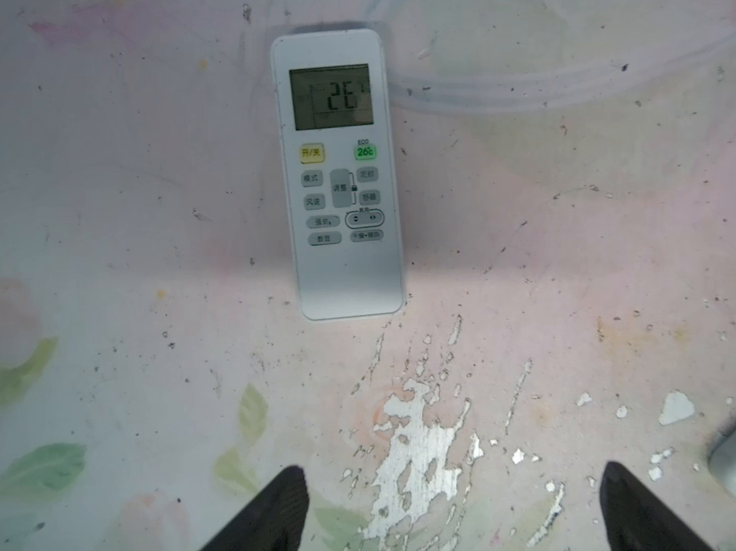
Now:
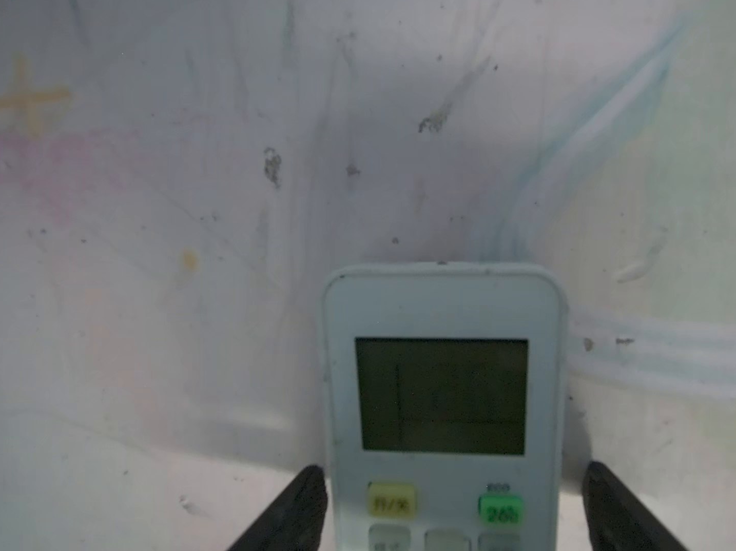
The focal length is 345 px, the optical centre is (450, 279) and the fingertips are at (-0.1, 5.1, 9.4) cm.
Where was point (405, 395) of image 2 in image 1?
[315, 99]
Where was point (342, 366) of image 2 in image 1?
[283, 85]
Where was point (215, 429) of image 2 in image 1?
[214, 163]
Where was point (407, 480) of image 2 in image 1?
[319, 141]
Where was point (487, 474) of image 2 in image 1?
[357, 135]
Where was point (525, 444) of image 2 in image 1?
[373, 118]
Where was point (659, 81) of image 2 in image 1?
out of view
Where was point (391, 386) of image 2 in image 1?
[308, 97]
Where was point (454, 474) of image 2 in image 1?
[341, 137]
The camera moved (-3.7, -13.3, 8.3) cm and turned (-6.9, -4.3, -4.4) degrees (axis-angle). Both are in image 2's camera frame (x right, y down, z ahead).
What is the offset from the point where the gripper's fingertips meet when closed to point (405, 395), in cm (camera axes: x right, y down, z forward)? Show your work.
Same point in image 1: (315, 99)
Lens distortion: small, but non-square pixels can throw off triangulation
Estimated depth ~ 8.2 cm
Right of the camera ~ -1.0 cm
Down from the camera ~ 2.5 cm
From the fingertips = (right, down, depth) - fingertips = (-1.0, 2.5, 8.2) - (-0.1, 5.1, 9.4) = (-0.9, -2.6, -1.2) cm
Between the fingers? no
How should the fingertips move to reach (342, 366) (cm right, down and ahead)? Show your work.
Same point in image 1: (283, 85)
Lens distortion: small, but non-square pixels can throw off triangulation
Estimated depth ~ 8.1 cm
Right of the camera ~ -2.5 cm
Down from the camera ~ 1.9 cm
From the fingertips = (right, down, depth) - fingertips = (-2.5, 1.9, 8.1) - (-0.1, 5.1, 9.4) = (-2.4, -3.2, -1.3) cm
Between the fingers? no
